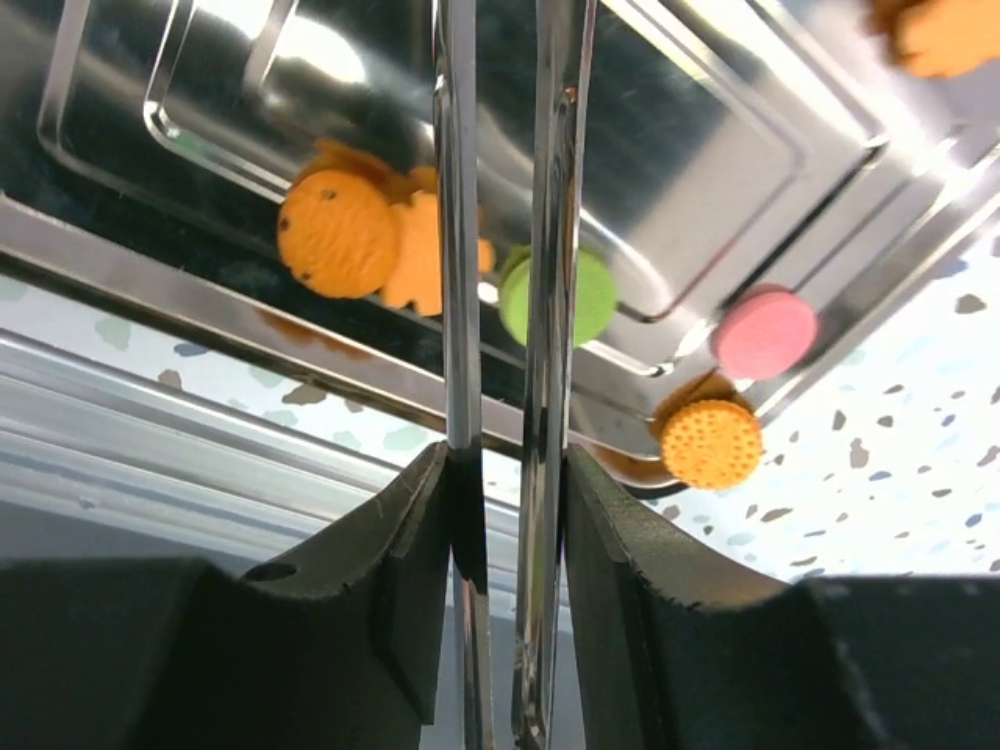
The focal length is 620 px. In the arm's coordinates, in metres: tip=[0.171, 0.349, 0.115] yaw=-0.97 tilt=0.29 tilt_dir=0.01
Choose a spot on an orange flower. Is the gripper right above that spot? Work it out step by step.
Orange flower: pixel (422, 250)
Where the gripper would land: (464, 269)
Gap right in the picture ≈ -0.014 m
Gap up in the picture ≈ 0.016 m
Picture right, in the arm's axes = (cos(yaw), sin(yaw)) = (cos(-0.97), sin(-0.97)) = (0.565, -0.825)
Picture up, in the arm's axes = (-sin(yaw), cos(yaw)) = (0.825, 0.565)
Move = gap right · picture right + gap up · picture up = -0.014 · (0.565, -0.825) + 0.016 · (0.825, 0.565) = (0.005, 0.021) m
New position = tip + move = (0.171, 0.349) + (0.005, 0.021) = (0.176, 0.370) m
Length of the move = √(0.005² + 0.021²) = 0.022 m
Lined up (within 0.02 m)? 0.022 ≥ 0.02, so no
